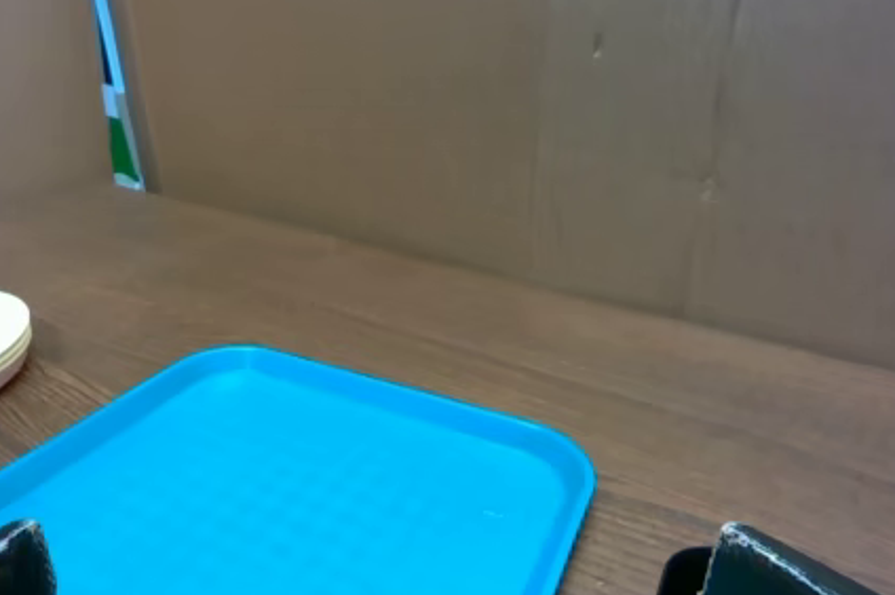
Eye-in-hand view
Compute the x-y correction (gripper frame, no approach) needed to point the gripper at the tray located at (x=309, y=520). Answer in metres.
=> Go 0.038 metres to the left and 0.191 metres down.
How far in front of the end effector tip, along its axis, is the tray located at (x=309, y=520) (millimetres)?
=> Approx. 221 millimetres.
